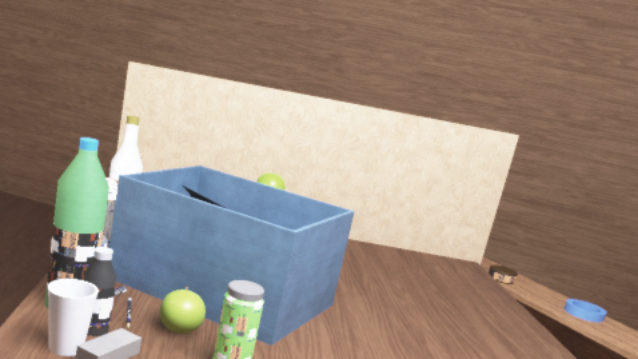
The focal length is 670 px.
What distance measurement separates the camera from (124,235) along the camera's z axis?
131.9 cm

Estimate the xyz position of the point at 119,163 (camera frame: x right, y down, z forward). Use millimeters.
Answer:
(-474, -40, 1559)

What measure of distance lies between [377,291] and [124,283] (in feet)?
2.061

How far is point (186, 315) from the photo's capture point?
3.723ft

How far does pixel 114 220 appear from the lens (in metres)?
1.327

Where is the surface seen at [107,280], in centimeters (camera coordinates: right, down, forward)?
(-35.0, 16.7, 107.0)

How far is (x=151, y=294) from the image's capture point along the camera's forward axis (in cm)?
130.6

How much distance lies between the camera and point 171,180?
1.476m

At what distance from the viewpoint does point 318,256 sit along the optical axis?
1311 mm

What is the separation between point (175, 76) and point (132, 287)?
80.4 cm

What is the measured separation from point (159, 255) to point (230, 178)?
0.319 metres

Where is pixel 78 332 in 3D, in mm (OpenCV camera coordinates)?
(-374, 238, 994)

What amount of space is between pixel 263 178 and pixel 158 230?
0.468 metres

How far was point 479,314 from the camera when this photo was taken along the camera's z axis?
1.649 m

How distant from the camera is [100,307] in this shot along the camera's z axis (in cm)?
107.5

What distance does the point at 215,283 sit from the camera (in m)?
1.243
